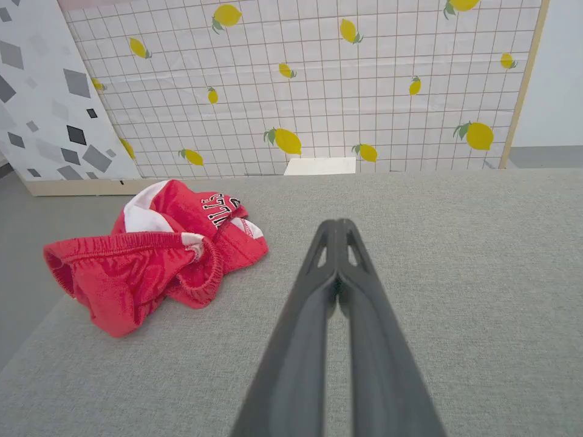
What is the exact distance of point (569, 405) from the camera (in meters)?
0.166

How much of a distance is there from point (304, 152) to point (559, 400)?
88.3 cm

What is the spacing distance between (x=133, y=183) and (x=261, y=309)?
1124mm

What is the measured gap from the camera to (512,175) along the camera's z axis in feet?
1.266

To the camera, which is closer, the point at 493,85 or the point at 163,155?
the point at 493,85

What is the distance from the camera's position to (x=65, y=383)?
0.258 metres

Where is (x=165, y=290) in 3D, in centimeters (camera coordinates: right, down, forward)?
(-11.5, 6.6, 28.7)

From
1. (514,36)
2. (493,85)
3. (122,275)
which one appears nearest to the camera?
(122,275)

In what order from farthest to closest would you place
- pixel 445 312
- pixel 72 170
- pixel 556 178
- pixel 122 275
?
pixel 72 170 > pixel 556 178 > pixel 122 275 > pixel 445 312

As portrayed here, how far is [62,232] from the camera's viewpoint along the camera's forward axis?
1136 mm

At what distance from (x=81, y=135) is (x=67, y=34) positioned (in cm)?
34.4

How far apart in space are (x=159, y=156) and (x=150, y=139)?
6.6cm

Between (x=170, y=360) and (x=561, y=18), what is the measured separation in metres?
1.234

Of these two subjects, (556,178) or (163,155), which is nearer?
(556,178)

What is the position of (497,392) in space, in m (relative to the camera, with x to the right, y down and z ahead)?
(0.136, 0.116, 0.182)

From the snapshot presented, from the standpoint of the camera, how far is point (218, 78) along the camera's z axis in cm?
87.6

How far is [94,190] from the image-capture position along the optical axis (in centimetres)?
128.2

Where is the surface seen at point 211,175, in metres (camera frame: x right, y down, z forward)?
(-0.284, -0.159, 1.097)

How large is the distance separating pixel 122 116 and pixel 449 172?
3.387 feet

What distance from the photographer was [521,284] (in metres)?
0.236

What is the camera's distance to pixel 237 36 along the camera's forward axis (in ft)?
2.601

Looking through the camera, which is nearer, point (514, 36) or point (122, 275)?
point (122, 275)

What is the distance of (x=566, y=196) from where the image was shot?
0.320 metres
